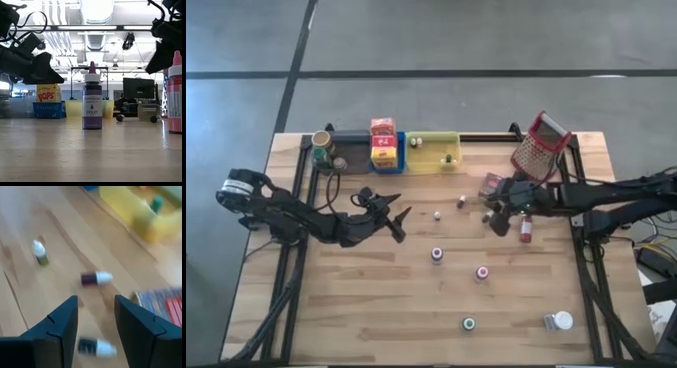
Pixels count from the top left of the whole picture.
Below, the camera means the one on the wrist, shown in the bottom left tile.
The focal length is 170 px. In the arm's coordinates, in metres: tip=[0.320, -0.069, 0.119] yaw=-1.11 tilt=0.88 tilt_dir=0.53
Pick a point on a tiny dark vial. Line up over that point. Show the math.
Tiny dark vial: at (95, 278)
Where the gripper would land: (99, 339)
Error right in the picture ≈ -0.002 m
Error up in the picture ≈ 0.084 m
Picture right, in the arm's axes = (cos(yaw), sin(yaw)) = (cos(-1.11), sin(-1.11)) = (0.445, -0.896)
Picture up, in the arm's axes = (-sin(yaw), cos(yaw)) = (0.896, 0.445)
Move = error right · picture right + error up · picture up = -0.002 · (0.445, -0.896) + 0.084 · (0.896, 0.445) = (0.074, 0.039) m
New position = tip + move = (0.320, -0.069) + (0.074, 0.039) = (0.394, -0.030) m
Distance to move = √(0.074² + 0.039²) = 0.084 m
Already lined up (within 0.02 m)? 0.084 ≥ 0.02, so no
